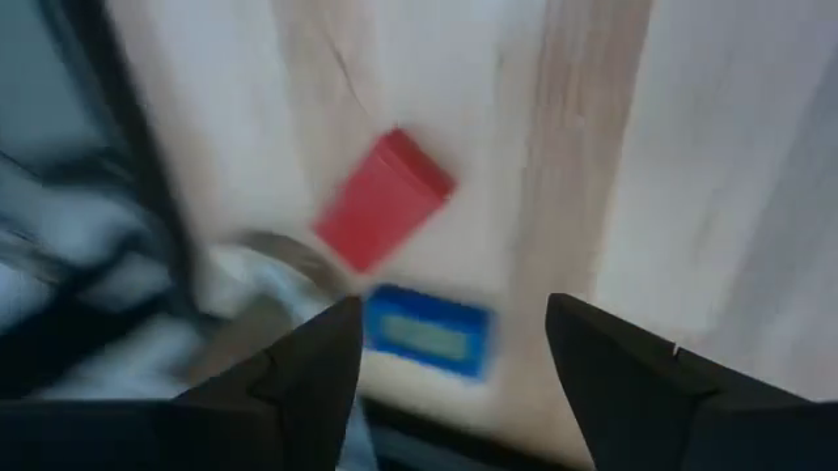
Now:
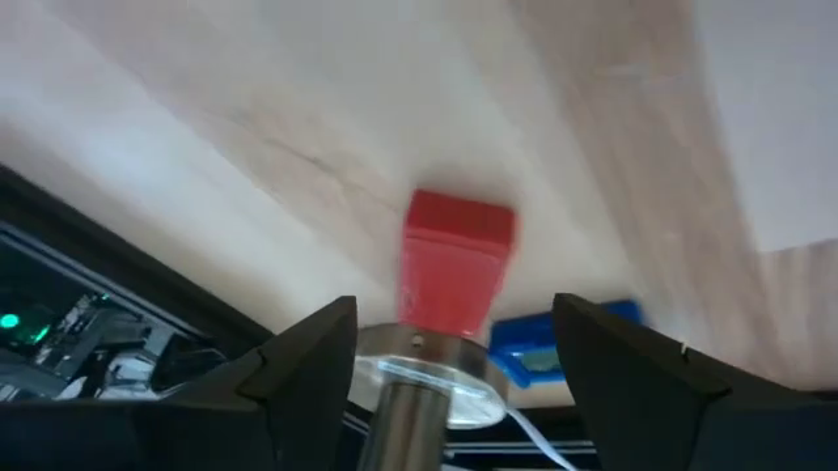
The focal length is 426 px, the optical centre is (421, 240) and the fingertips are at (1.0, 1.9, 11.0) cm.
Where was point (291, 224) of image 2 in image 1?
[279, 98]
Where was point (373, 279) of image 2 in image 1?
[308, 184]
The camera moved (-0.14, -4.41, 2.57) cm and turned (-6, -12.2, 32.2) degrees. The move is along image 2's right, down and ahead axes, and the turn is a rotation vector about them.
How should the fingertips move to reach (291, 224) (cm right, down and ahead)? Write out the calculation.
In image 1: (279, 98)
Lens distortion: small
Corrected for the turn = (279, 98) rotated by (6, 12.2, -32.2) degrees = (305, 131)
Parallax in y = 131 - 224 = -93 px
Pixels from centre = 131 - 240 = -109 px
Depth = (focal length * move down - pixels from centre * move ahead) / parallax = (426 * (-4.41) - (-109) * 2.57) / (-93) = (-1878.66 - (-280.13)) / (-93) = -1598.53 / (-93) = 17.2 cm
Right of the camera = (x - centre x) * depth / focal length = (291 - 421) * 17.2 / 426 = -5.2 cm
Down from the camera = (y - centre y) * depth / focal length = (224 - 240) * 17.2 / 426 = -0.6 cm
Offset = (right, down, depth) - fingertips = (-5.2, -0.6, 17.2) - (1.0, 1.9, 11.0) = (-6.2, -2.5, 6.2) cm
If I closed now, would that point be between the fingertips? no
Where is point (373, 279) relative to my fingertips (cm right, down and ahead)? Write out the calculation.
In image 1: (308, 184)
Lens distortion: small
Corrected for the turn = (308, 184) rotated by (6, 12.2, -32.2) degrees = (372, 186)
Parallax in y = 186 - 279 = -93 px
Pixels from centre = 186 - 240 = -54 px
Depth = (focal length * move down - pixels from centre * move ahead) / parallax = (426 * (-4.41) - (-54) * 2.57) / (-93) = (-1878.66 - (-138.78)) / (-93) = -1739.88 / (-93) = 18.7 cm
Right of the camera = (x - centre x) * depth / focal length = (373 - 421) * 18.7 / 426 = -2.1 cm
Down from the camera = (y - centre y) * depth / focal length = (279 - 240) * 18.7 / 426 = 1.7 cm
Offset = (right, down, depth) - fingertips = (-2.1, 1.7, 18.7) - (1.0, 1.9, 11.0) = (-3.1, -0.2, 7.7) cm
If I closed now, would that point be between the fingertips? no
